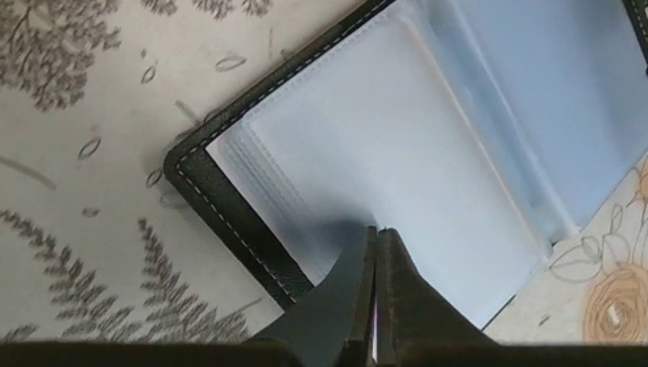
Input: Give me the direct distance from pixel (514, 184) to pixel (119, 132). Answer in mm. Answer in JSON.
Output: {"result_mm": 114}
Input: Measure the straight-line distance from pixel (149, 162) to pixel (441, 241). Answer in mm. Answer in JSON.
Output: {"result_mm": 83}
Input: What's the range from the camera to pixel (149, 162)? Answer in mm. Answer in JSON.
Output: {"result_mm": 141}
